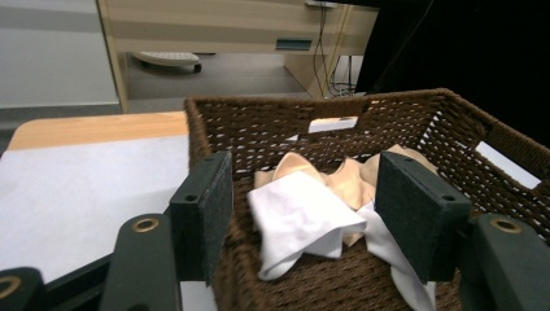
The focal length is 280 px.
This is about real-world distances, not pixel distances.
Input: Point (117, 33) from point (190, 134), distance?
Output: Looks like 1.278 m.
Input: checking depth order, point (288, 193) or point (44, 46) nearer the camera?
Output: Closer: point (288, 193)
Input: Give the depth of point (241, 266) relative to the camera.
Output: 0.157 m, roughly.
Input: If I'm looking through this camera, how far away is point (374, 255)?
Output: Roughly 0.310 m from the viewpoint.
